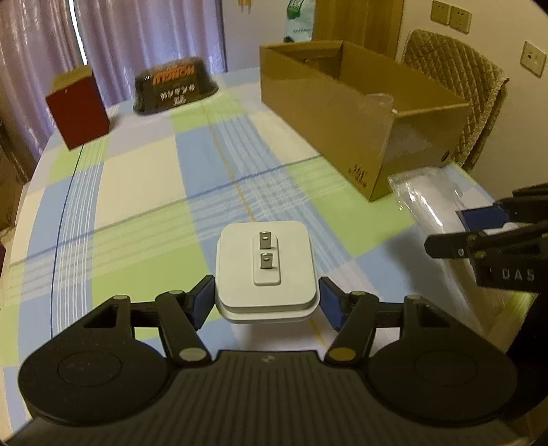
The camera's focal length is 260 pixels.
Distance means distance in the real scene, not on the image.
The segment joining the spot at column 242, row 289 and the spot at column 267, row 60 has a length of 42.1 centimeters.
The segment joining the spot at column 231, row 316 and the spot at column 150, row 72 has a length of 55.0 centimeters.
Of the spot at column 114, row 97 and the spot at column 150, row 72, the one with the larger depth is the spot at column 114, row 97.
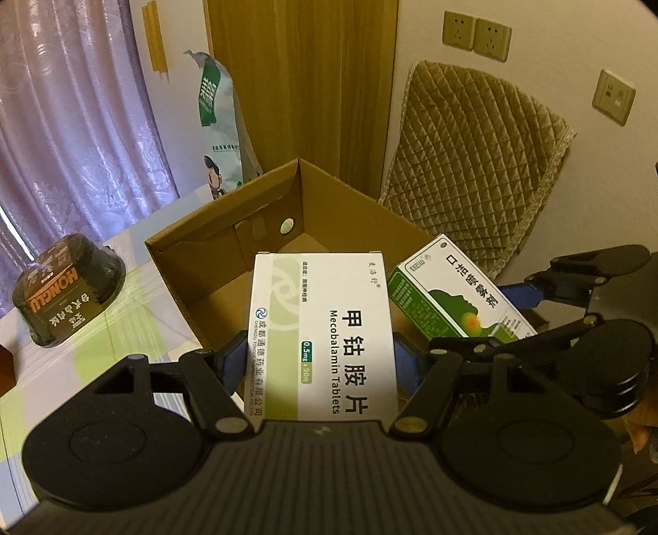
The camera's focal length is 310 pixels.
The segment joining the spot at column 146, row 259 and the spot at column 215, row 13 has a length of 42.4 centimeters.
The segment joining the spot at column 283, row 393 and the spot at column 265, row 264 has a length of 6.7 centimeters.
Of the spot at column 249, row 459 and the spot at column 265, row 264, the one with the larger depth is the spot at column 265, row 264.
